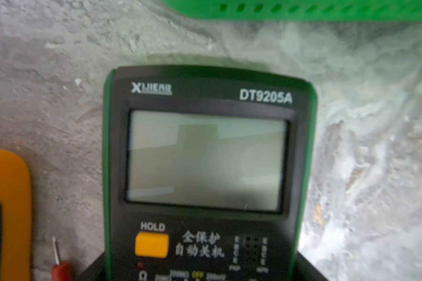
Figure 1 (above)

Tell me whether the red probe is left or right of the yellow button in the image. left
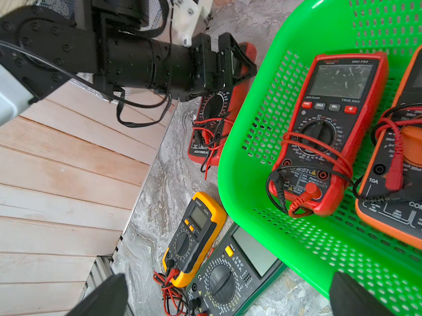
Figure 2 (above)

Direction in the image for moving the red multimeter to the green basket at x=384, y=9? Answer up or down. up
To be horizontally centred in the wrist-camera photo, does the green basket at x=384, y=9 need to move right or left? left
